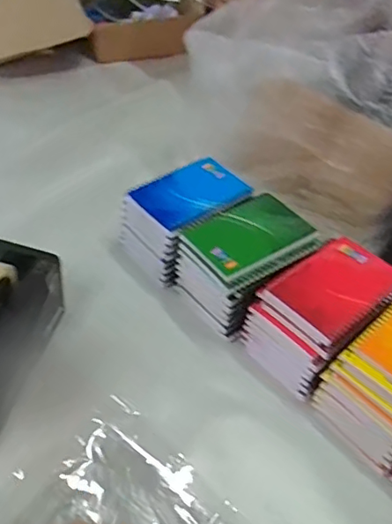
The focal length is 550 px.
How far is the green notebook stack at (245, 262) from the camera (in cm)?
60.7
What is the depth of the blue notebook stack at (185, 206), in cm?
65.4
